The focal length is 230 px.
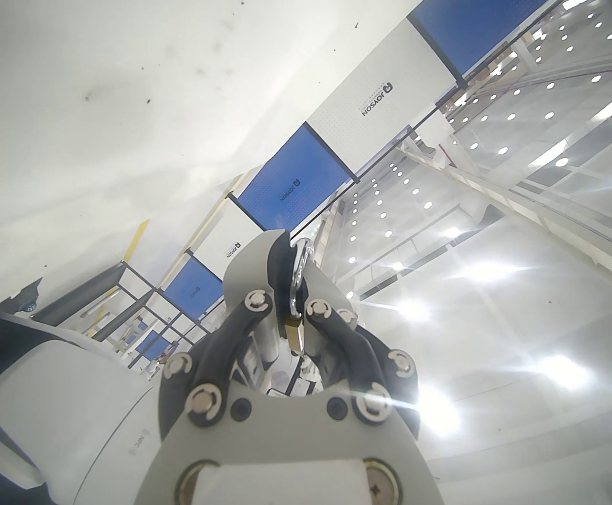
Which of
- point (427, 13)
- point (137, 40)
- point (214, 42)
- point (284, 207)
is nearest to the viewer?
point (137, 40)

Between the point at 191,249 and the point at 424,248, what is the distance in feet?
16.92

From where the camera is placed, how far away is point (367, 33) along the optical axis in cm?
33.8

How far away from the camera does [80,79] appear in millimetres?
86

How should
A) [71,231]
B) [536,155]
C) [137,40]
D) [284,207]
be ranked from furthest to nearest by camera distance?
[536,155]
[284,207]
[71,231]
[137,40]

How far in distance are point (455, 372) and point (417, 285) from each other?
180.1 cm

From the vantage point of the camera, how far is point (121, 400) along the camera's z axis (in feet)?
1.22

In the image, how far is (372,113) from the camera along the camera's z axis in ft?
8.64

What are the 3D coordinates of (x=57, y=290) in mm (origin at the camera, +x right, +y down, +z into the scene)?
(-1761, 279, 1561)

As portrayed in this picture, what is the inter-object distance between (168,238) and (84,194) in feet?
10.08

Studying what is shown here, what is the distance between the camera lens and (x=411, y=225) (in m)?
5.88

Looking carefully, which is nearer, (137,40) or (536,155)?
(137,40)

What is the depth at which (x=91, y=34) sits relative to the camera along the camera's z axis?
74mm

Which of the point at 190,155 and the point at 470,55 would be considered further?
the point at 470,55

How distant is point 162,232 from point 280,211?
5.383 feet

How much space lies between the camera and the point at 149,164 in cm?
18.2

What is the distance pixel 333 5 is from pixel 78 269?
217.9 cm

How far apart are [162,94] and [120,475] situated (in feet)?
1.64

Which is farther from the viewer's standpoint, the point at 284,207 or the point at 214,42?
the point at 284,207

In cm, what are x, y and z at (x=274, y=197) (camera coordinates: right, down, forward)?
(-33.5, -82.3, 341.4)

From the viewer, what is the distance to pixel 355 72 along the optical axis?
2.52 m

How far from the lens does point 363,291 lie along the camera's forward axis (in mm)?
6194

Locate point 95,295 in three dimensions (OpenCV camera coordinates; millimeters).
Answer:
(-1915, 407, 2080)
